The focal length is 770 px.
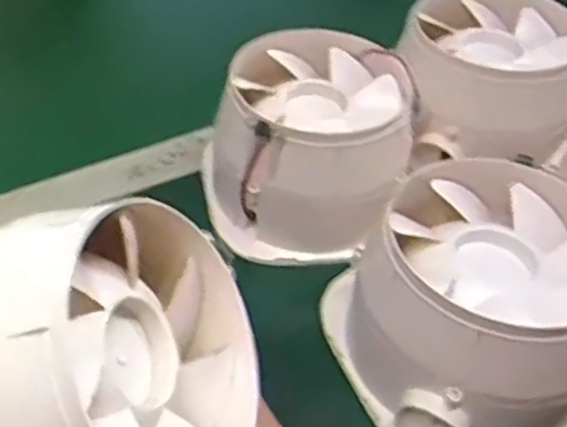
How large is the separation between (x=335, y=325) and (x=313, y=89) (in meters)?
0.16

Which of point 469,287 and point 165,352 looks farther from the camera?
point 469,287

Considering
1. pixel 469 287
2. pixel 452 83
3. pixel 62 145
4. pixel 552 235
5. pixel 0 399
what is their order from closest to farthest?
pixel 0 399, pixel 469 287, pixel 552 235, pixel 452 83, pixel 62 145

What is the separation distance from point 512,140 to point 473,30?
0.09m

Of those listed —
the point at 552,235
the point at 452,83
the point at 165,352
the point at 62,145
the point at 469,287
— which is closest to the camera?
the point at 165,352

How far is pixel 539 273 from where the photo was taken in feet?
1.39

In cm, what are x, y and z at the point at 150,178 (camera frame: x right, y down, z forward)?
(-9.7, -2.5, 55.3)

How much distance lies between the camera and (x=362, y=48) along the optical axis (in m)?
0.53

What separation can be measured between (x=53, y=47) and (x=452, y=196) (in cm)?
82.7

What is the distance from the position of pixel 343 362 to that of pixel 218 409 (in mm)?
143

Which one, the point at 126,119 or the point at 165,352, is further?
the point at 126,119

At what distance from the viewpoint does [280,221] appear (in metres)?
0.50

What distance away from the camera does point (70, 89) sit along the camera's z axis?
1151mm

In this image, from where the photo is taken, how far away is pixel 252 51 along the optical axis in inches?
20.79

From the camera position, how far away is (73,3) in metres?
1.07

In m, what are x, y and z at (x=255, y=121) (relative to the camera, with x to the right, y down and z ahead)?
(-0.018, -0.055, 0.458)

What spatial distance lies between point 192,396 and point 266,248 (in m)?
0.19

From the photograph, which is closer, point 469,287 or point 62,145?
point 469,287

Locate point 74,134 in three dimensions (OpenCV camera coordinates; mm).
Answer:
(-338, -126, 1196)

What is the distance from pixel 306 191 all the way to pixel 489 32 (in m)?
0.20

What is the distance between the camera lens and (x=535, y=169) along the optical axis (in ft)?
1.46

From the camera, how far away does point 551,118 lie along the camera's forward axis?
56.4 centimetres

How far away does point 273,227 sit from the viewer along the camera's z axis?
50.6 centimetres
